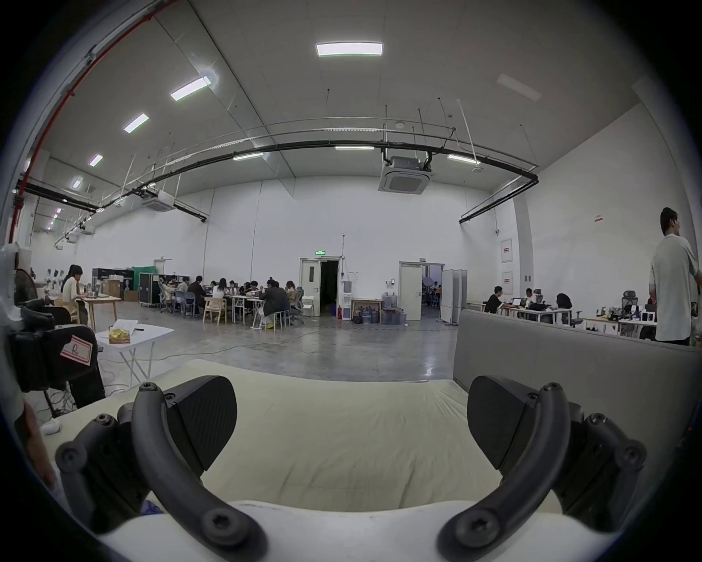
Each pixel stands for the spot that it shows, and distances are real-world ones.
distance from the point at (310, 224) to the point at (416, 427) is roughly 746 centimetres
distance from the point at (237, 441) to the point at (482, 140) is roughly 712 centimetres
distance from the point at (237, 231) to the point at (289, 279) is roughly 303 centimetres
